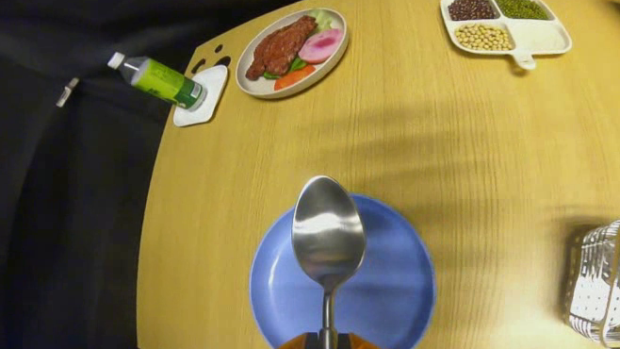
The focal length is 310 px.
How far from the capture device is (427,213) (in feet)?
0.909

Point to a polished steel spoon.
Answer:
(328,235)

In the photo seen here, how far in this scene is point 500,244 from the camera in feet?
0.747

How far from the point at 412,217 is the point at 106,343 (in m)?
1.033

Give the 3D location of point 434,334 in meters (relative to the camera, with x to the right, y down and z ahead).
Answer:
(0.112, 0.162, 0.226)

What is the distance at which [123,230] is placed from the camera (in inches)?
32.90

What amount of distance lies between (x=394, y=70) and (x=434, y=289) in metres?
0.297

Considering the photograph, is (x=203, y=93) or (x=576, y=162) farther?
(x=203, y=93)

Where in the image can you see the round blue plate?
(391, 291)

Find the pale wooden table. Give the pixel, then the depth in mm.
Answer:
(494, 140), 266 mm

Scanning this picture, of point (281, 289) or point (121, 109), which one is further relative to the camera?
point (121, 109)

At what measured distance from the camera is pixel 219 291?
383mm

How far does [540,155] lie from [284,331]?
0.338m

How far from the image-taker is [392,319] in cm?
24.6

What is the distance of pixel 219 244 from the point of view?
16.23 inches

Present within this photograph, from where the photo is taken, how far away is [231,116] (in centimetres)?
50.7

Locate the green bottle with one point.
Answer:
(158, 79)

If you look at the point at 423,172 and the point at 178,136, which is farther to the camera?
the point at 178,136

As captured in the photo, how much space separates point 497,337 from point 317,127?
0.338 metres

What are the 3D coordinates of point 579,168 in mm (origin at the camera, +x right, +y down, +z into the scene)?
(248, -20, 206)

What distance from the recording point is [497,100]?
278 millimetres
